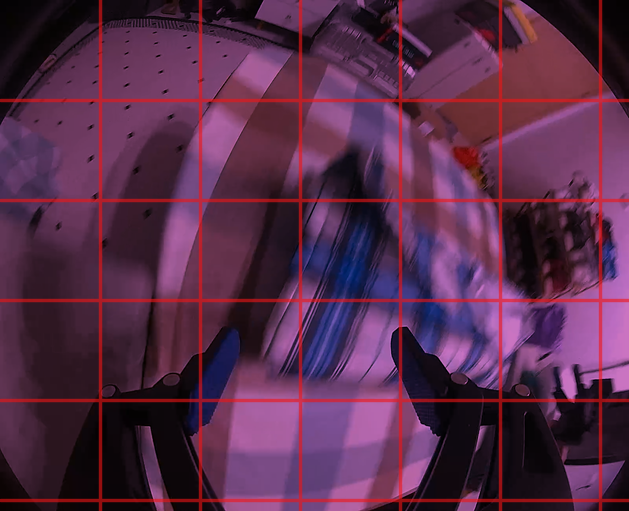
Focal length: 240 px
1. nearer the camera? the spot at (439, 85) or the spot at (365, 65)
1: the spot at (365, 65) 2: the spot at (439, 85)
1
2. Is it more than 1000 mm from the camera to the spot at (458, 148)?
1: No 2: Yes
2
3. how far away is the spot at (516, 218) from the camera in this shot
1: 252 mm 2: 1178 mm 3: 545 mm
2
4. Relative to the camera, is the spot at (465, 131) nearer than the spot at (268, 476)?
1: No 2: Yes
1
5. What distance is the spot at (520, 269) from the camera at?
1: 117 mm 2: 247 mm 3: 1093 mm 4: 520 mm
3
